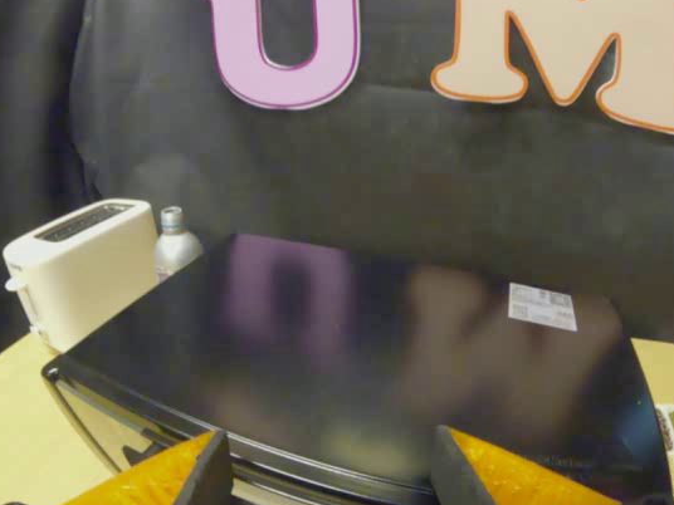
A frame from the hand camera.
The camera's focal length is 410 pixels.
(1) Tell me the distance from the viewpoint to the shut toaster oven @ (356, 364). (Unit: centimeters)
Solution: Its depth is about 19.5 centimeters.
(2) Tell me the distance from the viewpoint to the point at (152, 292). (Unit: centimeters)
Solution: Its depth is about 25.3 centimeters.
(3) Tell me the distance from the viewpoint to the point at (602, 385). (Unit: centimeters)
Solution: Its depth is about 17.3 centimeters.
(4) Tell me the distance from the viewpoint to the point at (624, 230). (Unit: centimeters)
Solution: Its depth is about 45.1 centimeters.
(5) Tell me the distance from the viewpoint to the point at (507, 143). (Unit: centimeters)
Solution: Its depth is about 47.5 centimeters.
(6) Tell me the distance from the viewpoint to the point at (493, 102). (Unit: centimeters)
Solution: Its depth is about 45.4 centimeters.
